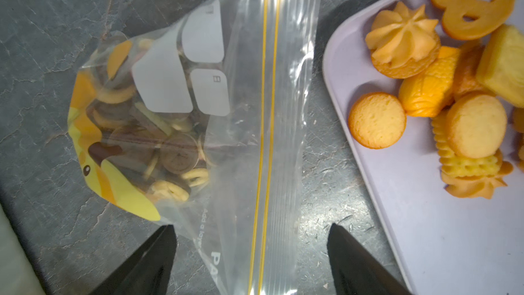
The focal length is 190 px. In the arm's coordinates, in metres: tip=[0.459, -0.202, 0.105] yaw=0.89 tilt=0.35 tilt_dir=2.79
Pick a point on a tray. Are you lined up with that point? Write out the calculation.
Tray: at (457, 240)
Spot straight below the gripper: (260, 170)
Error right in the image ~ 0.172 m
Error up in the image ~ -0.052 m
Image right, in the arm's axes = (cos(yaw), sin(yaw)) = (cos(0.89), sin(0.89)) = (0.629, 0.777)
Image up, in the arm's axes = (-sin(yaw), cos(yaw)) = (-0.777, 0.629)
Move = error right * image right + error up * image up = 0.172 * (0.629, 0.777) + (-0.052) * (-0.777, 0.629) = (0.149, 0.101) m
Goal = tip + move = (0.459, -0.202) + (0.149, 0.101) = (0.608, -0.101) m
Distance to move = sqrt(0.149**2 + 0.101**2) = 0.180 m
Lined up (within 0.02 m)? 0.180 >= 0.02, so no
